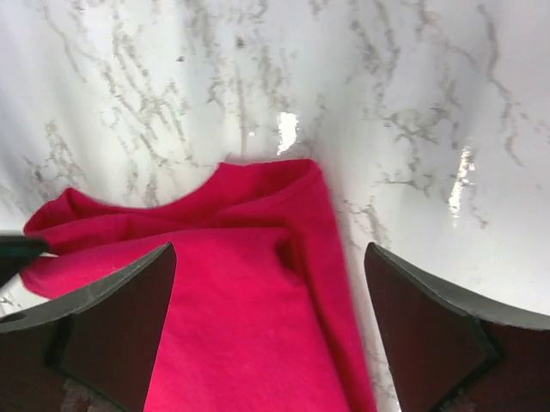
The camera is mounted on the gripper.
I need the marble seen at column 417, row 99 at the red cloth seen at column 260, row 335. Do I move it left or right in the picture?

Left.

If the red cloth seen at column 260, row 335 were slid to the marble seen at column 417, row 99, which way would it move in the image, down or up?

Up.

